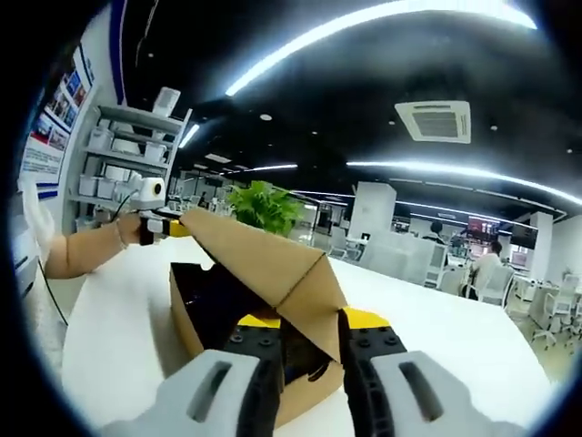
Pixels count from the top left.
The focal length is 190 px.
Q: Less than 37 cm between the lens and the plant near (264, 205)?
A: nope
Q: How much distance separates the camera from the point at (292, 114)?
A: about 285.4 cm
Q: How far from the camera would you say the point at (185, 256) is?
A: about 57.0 cm
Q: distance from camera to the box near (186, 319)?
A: about 16.7 cm
